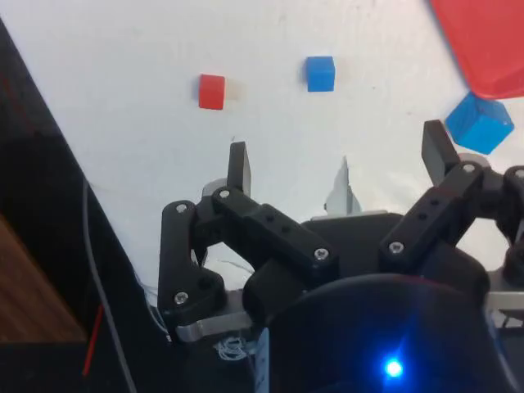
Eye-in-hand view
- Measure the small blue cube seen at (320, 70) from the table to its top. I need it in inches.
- 1.1 inches
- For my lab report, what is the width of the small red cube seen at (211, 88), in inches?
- 1.2 inches
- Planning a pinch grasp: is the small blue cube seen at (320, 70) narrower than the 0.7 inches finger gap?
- no
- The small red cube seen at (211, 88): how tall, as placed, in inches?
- 1.2 inches
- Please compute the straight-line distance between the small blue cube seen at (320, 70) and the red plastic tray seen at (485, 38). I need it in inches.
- 7.3 inches
